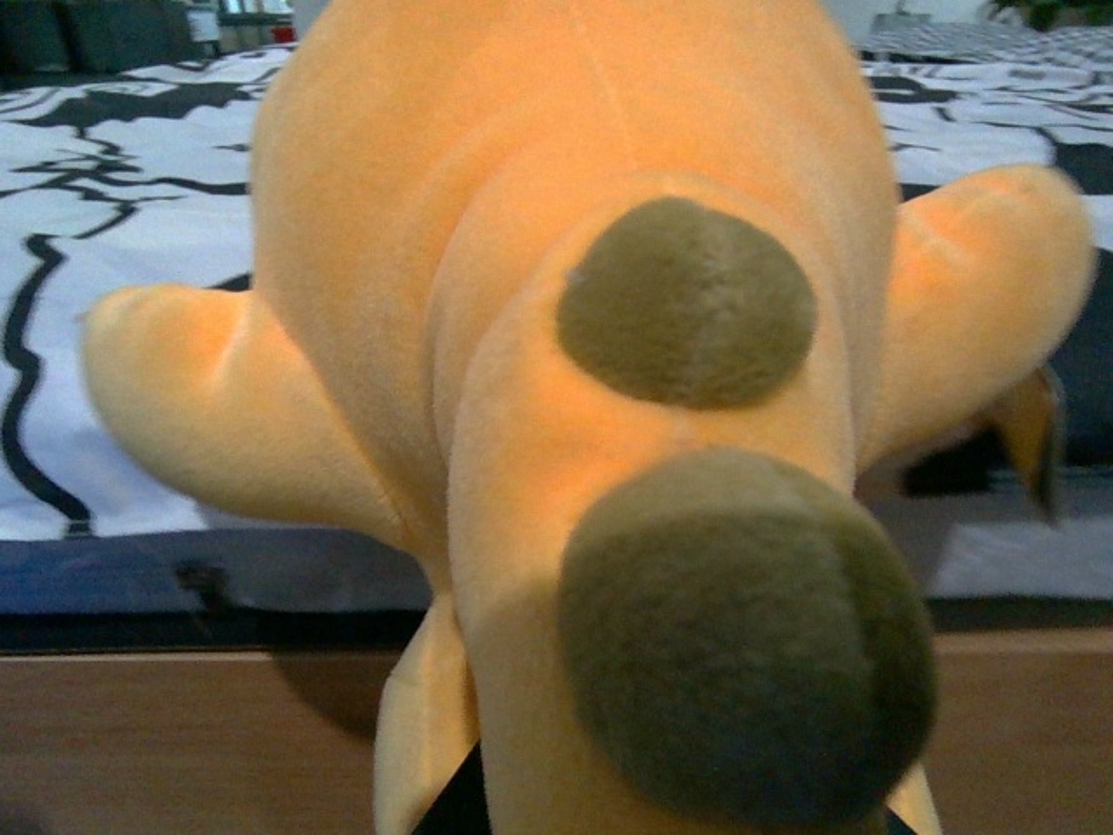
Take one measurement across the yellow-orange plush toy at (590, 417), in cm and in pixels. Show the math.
Physical size ≈ 14.4 cm
Edges: (103, 417), (966, 417)
Size in the image = 966 - 103 = 863 px
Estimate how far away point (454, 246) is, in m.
0.080
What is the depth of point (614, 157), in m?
0.077
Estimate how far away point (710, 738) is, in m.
0.046
